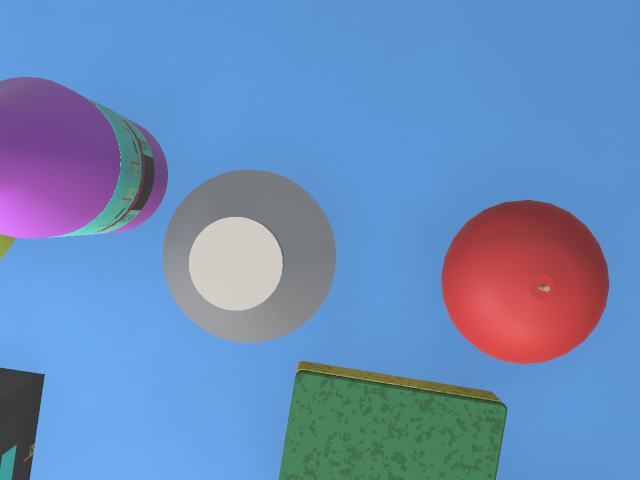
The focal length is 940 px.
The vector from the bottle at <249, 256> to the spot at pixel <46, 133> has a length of 3.2 in.
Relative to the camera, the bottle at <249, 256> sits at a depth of 11.8 in.
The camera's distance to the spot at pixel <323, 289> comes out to 13.9 in.
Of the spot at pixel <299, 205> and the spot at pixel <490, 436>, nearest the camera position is the spot at pixel <299, 205>.
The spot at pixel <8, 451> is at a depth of 17.5 in.
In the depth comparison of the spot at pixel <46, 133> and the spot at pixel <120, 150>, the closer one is the spot at pixel <46, 133>.
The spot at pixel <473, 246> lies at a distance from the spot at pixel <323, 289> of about 4.1 in.
